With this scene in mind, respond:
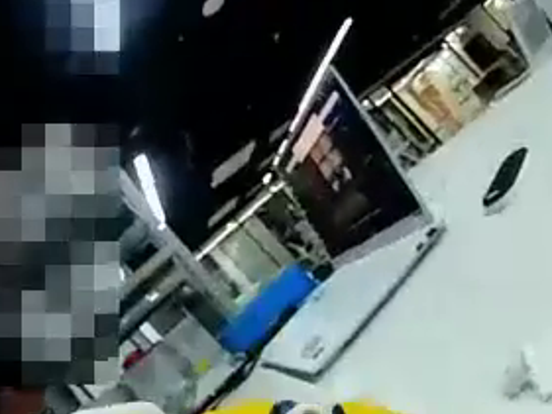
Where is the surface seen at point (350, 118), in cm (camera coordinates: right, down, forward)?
(10.0, -12.1, 54.9)

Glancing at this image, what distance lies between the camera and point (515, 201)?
1.210 feet

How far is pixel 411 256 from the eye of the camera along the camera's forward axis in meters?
0.477

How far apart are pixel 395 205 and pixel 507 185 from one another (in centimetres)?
18.1

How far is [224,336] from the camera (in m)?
1.026

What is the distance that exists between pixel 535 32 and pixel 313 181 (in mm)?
1924

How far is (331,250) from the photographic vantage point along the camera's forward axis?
0.792 meters

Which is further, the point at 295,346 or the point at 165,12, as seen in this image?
the point at 165,12

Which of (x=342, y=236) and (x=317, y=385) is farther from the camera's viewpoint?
(x=342, y=236)

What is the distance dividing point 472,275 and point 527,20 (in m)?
2.166

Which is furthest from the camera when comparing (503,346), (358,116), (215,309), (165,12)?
(165,12)

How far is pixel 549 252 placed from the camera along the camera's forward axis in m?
0.238

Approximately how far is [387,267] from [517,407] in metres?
0.371

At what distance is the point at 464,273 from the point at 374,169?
0.245 metres

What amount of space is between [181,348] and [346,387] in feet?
5.787

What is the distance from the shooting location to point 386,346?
34.9 centimetres

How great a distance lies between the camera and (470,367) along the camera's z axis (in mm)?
213

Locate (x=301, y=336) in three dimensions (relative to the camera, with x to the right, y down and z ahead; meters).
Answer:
(0.035, 0.186, 0.574)

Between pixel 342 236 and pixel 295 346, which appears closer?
pixel 295 346

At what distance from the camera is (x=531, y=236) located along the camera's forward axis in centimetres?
28.2

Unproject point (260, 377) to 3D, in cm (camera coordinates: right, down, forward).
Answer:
(-2.9, 27.3, 62.4)

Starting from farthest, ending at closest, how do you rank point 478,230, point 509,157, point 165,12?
point 165,12, point 509,157, point 478,230

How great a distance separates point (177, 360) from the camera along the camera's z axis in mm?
1915
